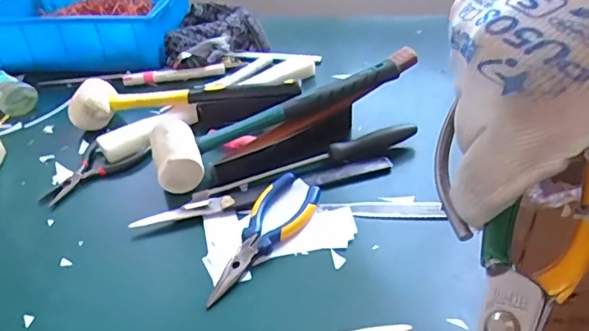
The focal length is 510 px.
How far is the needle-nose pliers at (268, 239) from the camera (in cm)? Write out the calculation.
Edge pixels: (320, 189), (205, 304)
Actual span across the view ≈ 14.7 cm
Span in the image = sqrt((320 - 205)^2 + (304 - 189)^2) = 163 px
Distance = focal length * actual span / span in the image = 510 * 14.7 / 163 = 46.0 cm
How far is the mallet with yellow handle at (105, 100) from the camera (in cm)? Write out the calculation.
Edge pixels: (75, 92), (300, 92)
Actual span across the view ≈ 28.1 cm
Span in the image = 300 - 75 = 225 px
Distance = focal length * actual span / span in the image = 510 * 28.1 / 225 = 63.7 cm
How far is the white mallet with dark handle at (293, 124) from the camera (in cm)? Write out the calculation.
Edge pixels: (201, 152), (417, 57)
Actual span across the view ≈ 26.7 cm
Span in the image = sqrt((417 - 201)^2 + (152 - 57)^2) = 236 px
Distance = focal length * actual span / span in the image = 510 * 26.7 / 236 = 57.7 cm
